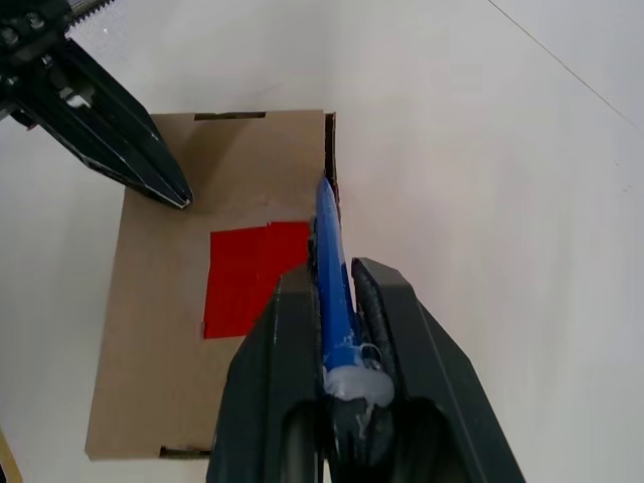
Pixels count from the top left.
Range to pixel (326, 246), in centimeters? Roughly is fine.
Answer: 9
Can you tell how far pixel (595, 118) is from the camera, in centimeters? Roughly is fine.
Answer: 24
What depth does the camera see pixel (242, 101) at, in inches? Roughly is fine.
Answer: 10
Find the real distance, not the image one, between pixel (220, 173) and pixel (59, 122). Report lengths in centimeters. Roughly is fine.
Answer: 6
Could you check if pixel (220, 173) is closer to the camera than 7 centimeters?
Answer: no
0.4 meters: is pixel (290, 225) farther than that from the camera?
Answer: no
